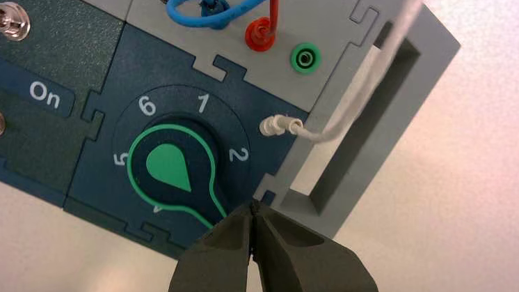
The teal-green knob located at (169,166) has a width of 4.1 cm.
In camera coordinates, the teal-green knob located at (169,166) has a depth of 13.5 cm.
